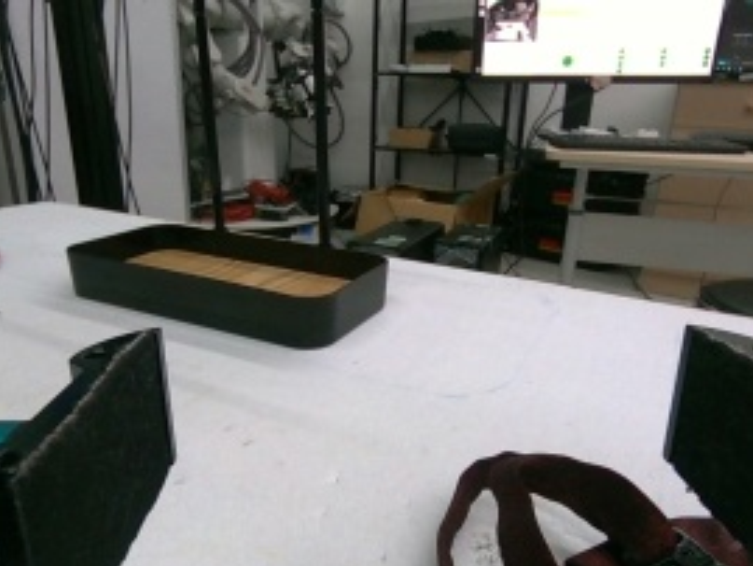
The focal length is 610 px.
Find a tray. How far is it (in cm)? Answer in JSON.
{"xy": [261, 270], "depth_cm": 42.8}
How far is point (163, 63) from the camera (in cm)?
245.3
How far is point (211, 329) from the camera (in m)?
0.351
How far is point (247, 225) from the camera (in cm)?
294.0
